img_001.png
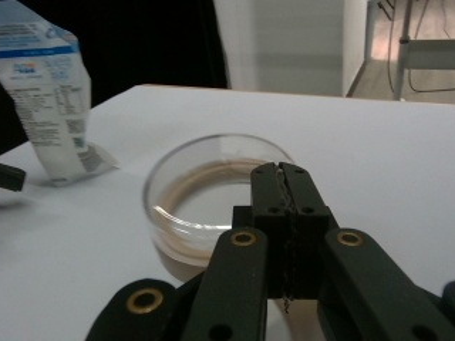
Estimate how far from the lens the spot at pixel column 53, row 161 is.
365 millimeters

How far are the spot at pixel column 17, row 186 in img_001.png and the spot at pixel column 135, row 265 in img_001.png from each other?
198 millimeters

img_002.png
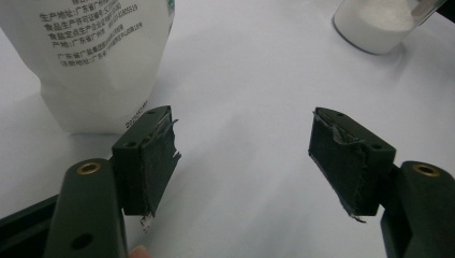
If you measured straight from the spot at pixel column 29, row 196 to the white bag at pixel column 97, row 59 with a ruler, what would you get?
70 millimeters

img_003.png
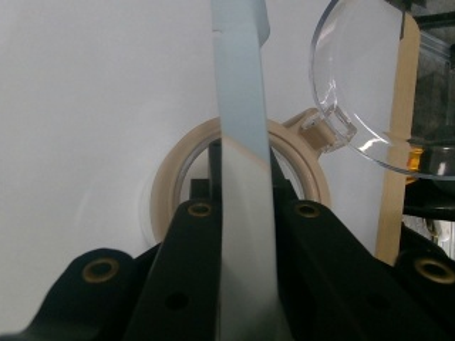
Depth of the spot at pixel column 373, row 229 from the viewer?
266 millimeters

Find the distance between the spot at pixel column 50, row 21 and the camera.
203 millimeters

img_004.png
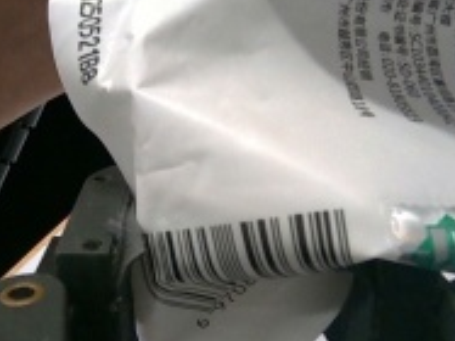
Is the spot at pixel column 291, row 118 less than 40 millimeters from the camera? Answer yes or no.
No

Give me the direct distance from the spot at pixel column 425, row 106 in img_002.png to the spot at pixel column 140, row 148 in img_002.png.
285 millimeters

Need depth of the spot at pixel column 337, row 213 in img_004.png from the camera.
69 millimeters

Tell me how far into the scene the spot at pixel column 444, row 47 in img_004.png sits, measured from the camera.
81 millimeters

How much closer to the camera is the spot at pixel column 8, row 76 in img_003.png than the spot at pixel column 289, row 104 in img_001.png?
275 millimeters

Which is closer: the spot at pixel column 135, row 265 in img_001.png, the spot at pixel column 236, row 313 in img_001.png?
The spot at pixel column 236, row 313 in img_001.png

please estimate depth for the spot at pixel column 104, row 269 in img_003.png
62 millimeters

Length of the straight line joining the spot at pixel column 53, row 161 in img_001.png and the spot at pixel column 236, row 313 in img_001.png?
373 millimeters

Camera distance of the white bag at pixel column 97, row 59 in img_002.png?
87 millimeters

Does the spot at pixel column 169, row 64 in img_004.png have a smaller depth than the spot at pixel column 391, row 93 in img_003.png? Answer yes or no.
Yes

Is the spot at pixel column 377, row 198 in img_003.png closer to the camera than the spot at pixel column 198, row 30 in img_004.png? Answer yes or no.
No

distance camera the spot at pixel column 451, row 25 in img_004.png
89 millimeters

